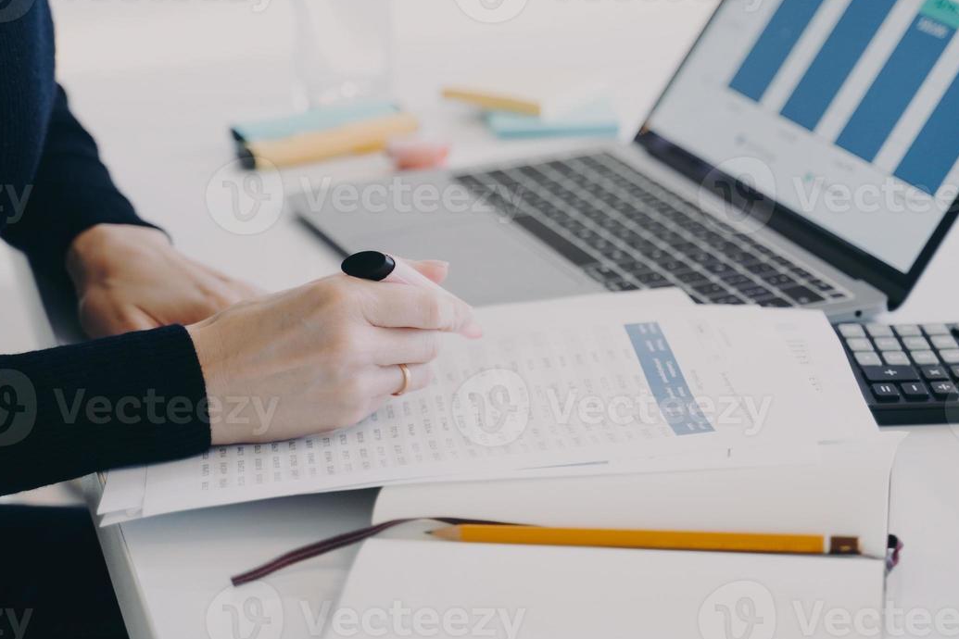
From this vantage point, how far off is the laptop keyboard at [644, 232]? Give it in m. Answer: 0.917 m
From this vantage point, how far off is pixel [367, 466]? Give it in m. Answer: 0.707 m
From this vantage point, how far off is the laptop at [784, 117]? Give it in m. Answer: 0.938 m
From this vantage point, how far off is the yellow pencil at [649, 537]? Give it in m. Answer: 0.688 m
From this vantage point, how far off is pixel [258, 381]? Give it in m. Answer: 0.721 m
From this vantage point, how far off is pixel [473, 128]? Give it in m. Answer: 1.109 m
